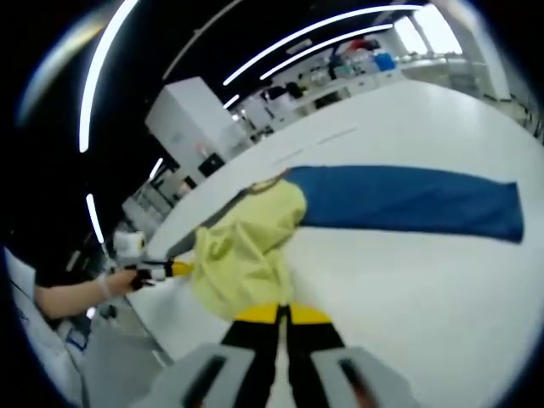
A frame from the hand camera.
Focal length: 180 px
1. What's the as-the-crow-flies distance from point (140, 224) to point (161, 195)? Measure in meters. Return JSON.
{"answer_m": 1.39}
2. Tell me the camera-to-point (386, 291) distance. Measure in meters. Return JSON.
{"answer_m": 0.12}
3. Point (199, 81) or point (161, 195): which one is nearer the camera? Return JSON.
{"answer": "point (199, 81)"}
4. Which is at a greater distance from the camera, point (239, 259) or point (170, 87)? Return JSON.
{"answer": "point (170, 87)"}
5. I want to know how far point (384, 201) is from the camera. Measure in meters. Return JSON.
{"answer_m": 0.19}
